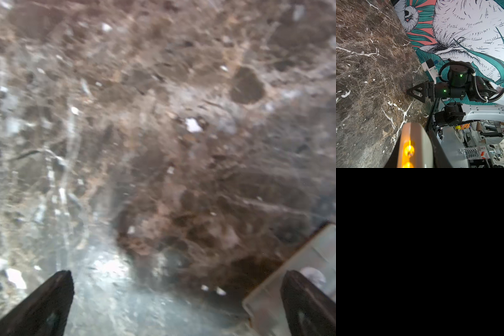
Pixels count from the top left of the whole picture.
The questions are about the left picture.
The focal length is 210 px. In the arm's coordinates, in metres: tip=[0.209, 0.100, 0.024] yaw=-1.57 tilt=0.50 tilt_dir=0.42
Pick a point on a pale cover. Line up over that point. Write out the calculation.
Pale cover: at (333, 259)
Going straight down, the gripper lands at: (180, 264)
Gap right in the picture ~ 0.070 m
Gap up in the picture ~ 0.009 m
Picture right, in the arm's axes = (cos(yaw), sin(yaw)) = (cos(-1.57), sin(-1.57)) = (0.001, -1.000)
Picture up, in the arm's axes = (-sin(yaw), cos(yaw)) = (1.000, 0.001)
Move = gap right * picture right + gap up * picture up = 0.070 * (0.001, -1.000) + 0.009 * (1.000, 0.001) = (0.009, -0.070) m
New position = tip + move = (0.209, 0.100) + (0.009, -0.070) = (0.218, 0.030) m
Distance to move = sqrt(0.009**2 + (-0.070)**2) = 0.071 m
Already lined up (within 0.02 m)? 0.071 >= 0.02, so no
